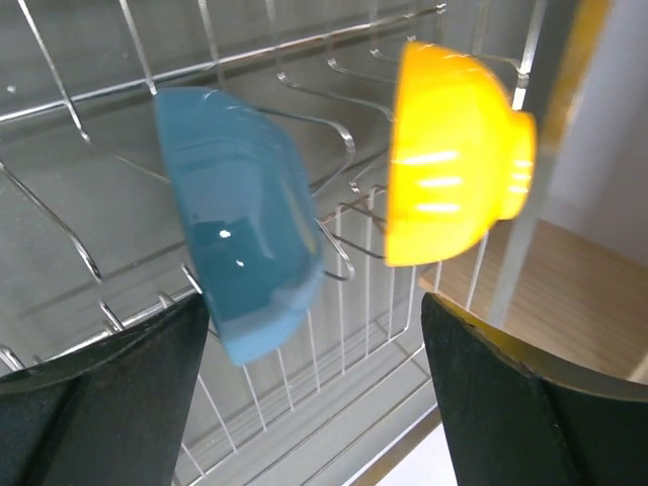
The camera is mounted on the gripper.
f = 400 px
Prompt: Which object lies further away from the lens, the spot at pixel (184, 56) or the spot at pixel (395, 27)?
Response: The spot at pixel (395, 27) is further.

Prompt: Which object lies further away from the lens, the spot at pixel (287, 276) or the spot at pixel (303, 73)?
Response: The spot at pixel (303, 73) is further.

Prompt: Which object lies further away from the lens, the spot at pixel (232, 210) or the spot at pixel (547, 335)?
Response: The spot at pixel (547, 335) is further.

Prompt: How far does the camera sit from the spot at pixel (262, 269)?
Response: Estimated at 134 mm.

